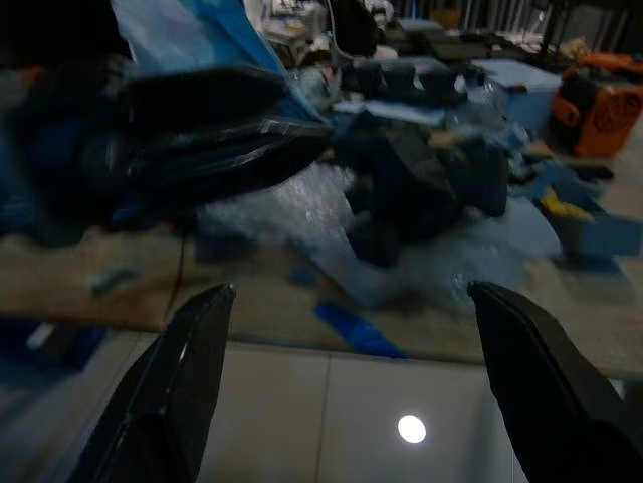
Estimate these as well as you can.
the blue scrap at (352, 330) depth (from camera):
25.9 cm
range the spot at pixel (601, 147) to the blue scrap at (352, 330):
41.6 cm
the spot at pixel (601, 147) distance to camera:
48.2 cm
